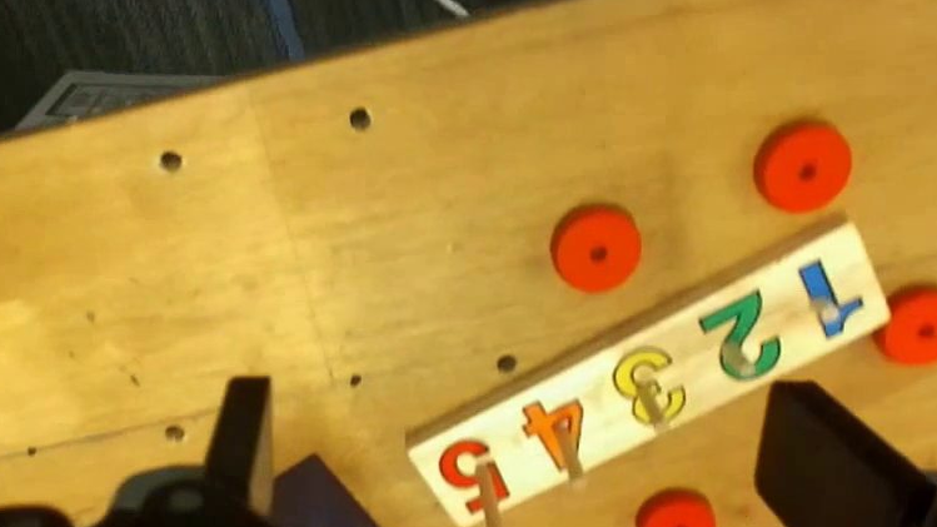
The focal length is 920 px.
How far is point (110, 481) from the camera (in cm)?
44.7
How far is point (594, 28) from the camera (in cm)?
36.1
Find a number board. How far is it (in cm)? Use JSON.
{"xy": [776, 312], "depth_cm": 39.9}
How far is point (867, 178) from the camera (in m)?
0.385
